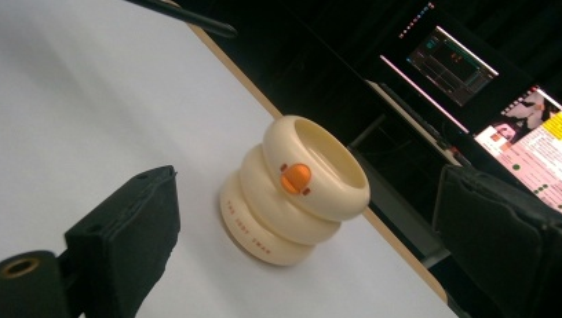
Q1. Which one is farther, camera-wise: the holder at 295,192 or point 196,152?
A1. point 196,152

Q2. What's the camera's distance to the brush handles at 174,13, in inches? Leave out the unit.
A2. 7.0

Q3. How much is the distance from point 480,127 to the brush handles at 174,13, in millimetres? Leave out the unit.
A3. 1671

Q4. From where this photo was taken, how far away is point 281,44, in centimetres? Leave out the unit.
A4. 159.2

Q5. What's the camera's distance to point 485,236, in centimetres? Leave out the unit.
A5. 7.3

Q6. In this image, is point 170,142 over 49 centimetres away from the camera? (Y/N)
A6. N

